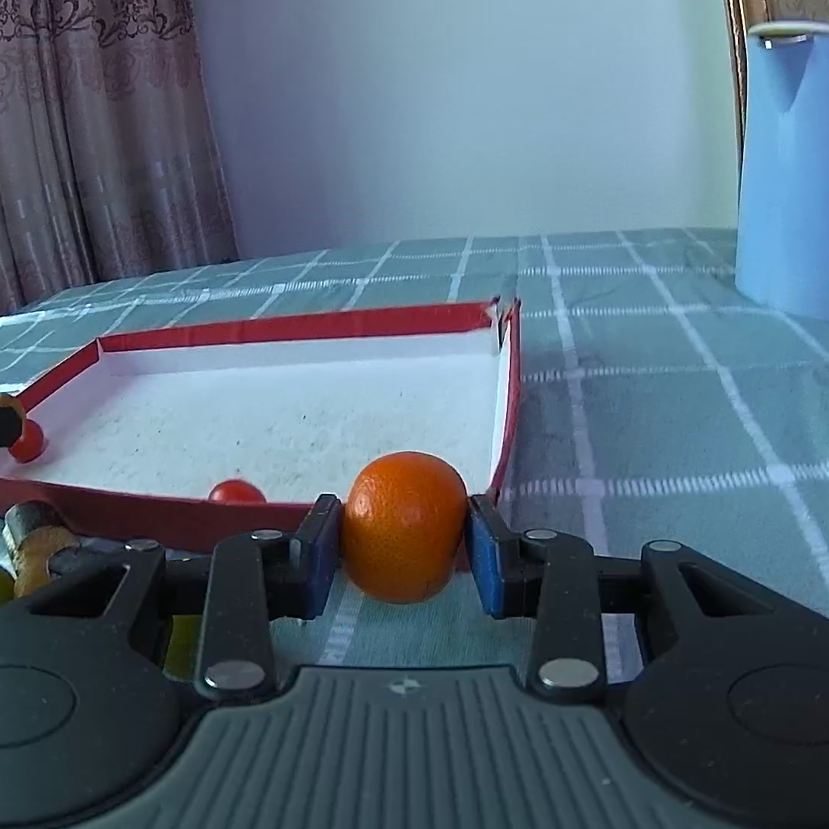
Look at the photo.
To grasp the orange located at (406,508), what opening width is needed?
2.8 centimeters.
